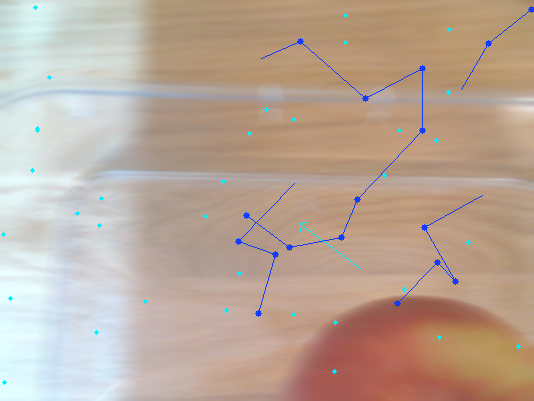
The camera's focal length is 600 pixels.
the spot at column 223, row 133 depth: 263 millimeters
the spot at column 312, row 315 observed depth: 250 millimeters
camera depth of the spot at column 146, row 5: 274 millimeters
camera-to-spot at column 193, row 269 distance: 254 millimeters
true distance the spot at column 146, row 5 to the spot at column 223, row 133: 70 millimeters
